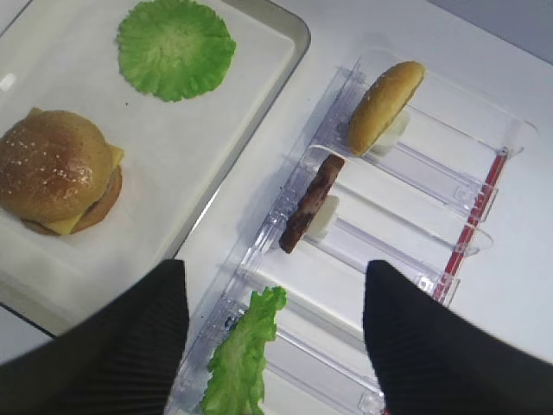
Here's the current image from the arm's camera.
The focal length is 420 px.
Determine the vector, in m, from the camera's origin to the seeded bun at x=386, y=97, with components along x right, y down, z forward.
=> (0.084, -0.076, 0.329)
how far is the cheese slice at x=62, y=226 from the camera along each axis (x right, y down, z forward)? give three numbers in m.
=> (-0.172, 0.026, 0.338)
